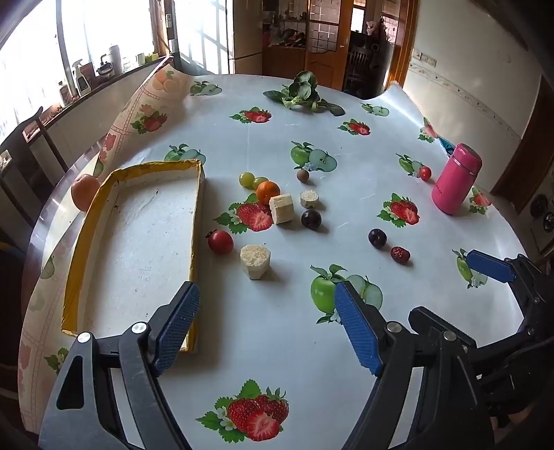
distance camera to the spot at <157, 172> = 13 in
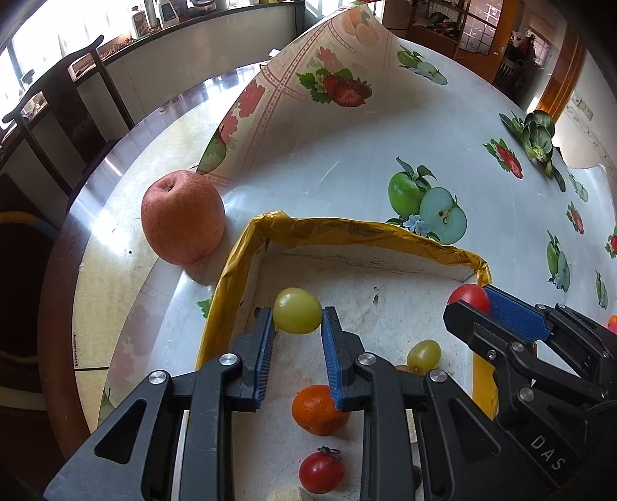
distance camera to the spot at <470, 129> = 9 in
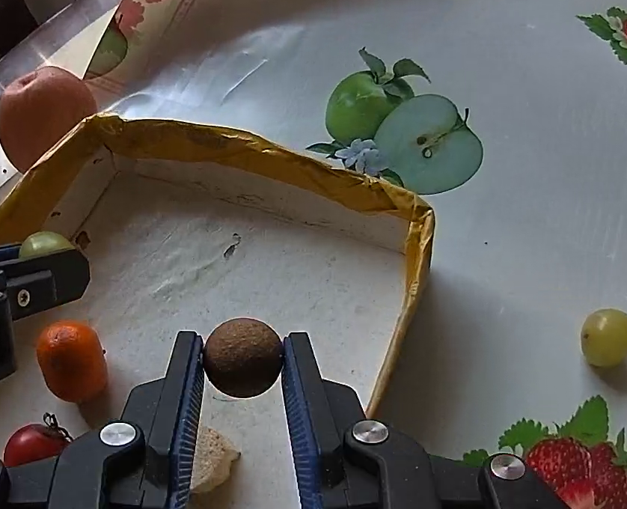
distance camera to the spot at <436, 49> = 10 in
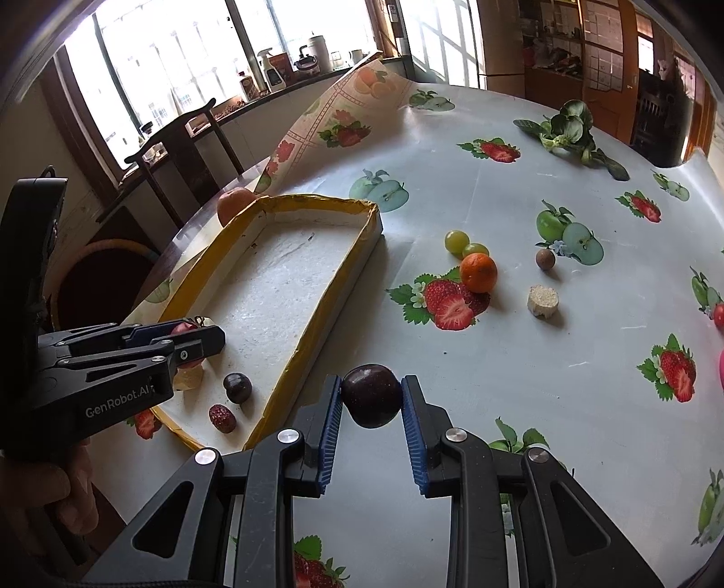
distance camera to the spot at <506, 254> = 10 in
